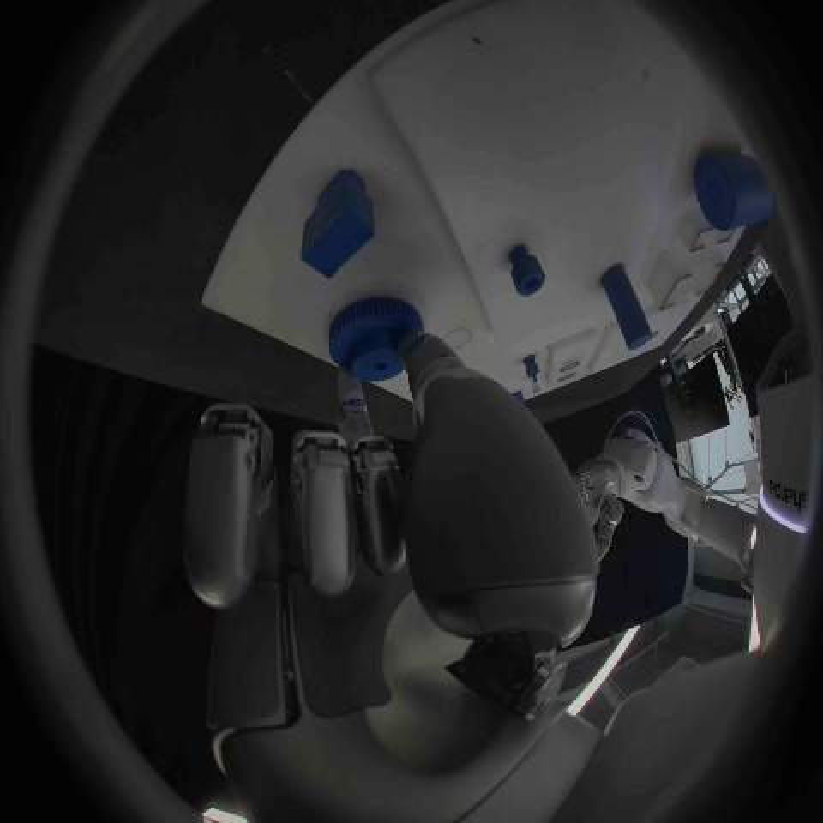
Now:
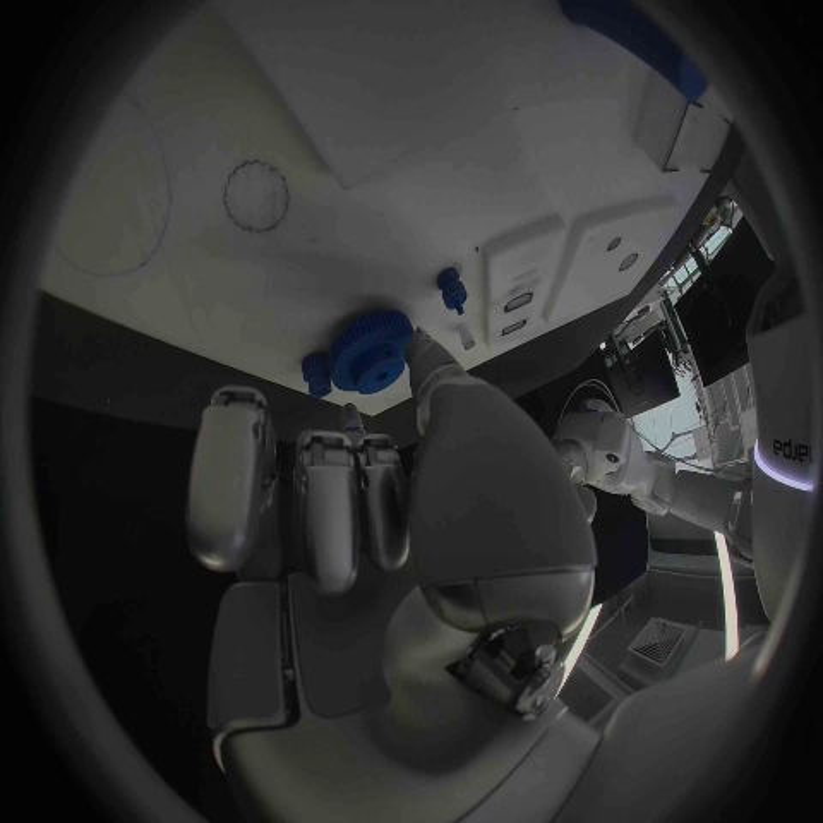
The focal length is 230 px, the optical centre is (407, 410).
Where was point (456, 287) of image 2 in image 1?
[534, 366]
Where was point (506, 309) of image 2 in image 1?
[562, 369]
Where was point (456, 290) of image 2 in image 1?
[534, 369]
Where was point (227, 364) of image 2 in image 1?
[395, 394]
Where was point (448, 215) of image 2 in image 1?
[535, 336]
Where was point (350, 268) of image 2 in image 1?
[483, 358]
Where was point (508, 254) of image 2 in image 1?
[564, 349]
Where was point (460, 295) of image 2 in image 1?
[536, 371]
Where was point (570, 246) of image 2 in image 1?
[604, 336]
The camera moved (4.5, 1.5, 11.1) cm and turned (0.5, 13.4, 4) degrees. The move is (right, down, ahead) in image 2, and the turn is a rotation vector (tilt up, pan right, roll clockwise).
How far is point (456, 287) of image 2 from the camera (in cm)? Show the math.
Match in image 1: (534, 366)
Lens distortion: too large to triangulate
Depth: about 11.7 cm
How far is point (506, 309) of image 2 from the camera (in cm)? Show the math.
Match in image 1: (562, 369)
Lens distortion: too large to triangulate
Depth: about 15.9 cm
